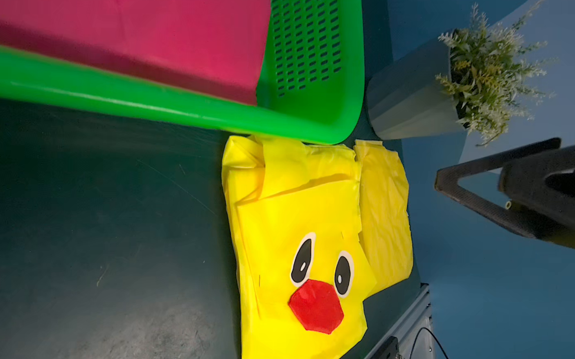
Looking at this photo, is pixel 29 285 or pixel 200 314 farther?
pixel 200 314

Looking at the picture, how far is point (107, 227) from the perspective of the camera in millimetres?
183

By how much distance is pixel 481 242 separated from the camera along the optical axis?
611 millimetres

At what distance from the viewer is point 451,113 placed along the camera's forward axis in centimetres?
42.0

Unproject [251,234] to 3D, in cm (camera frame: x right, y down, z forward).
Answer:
(-3.7, 5.2, 26.6)

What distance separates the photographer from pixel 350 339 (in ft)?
1.318

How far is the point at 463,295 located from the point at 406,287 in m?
0.152

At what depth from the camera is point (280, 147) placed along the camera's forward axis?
11.77 inches

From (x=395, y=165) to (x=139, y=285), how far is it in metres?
0.456

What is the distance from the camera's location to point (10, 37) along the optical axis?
0.381 feet

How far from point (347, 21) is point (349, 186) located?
0.199 m

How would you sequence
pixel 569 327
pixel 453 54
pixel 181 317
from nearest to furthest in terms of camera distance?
pixel 181 317
pixel 453 54
pixel 569 327

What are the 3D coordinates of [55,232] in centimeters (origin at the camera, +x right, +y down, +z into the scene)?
(-15.4, 3.3, 15.8)

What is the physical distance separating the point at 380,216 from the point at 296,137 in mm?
324

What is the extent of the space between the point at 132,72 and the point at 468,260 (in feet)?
2.289

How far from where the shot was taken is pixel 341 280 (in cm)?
39.2

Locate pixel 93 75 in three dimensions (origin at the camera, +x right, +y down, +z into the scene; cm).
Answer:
(-7.9, -4.0, 10.3)

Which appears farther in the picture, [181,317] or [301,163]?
[301,163]

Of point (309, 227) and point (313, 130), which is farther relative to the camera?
point (309, 227)

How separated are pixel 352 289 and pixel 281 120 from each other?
30.9 cm

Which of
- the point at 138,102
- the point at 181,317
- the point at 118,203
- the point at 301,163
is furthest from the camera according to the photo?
the point at 301,163

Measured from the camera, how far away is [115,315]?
18.1 cm

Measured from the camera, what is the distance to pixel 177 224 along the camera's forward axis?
0.740 feet
